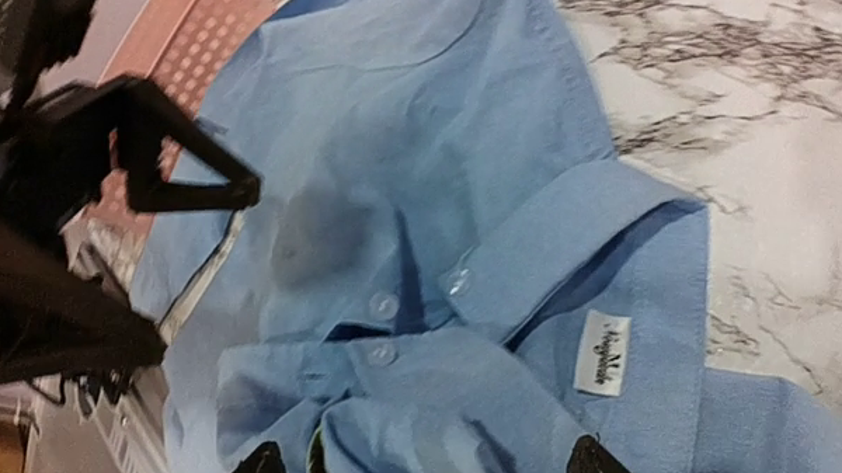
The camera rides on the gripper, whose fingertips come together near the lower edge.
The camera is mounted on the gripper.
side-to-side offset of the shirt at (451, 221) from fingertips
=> right by 1.4 cm
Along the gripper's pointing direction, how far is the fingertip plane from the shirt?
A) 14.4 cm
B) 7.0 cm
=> A
